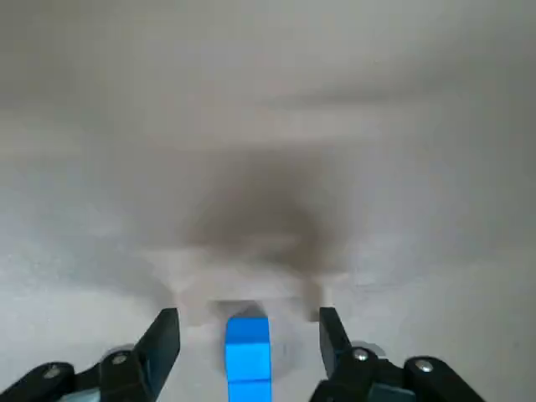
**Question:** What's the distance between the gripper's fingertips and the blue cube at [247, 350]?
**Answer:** roughly 19 millimeters

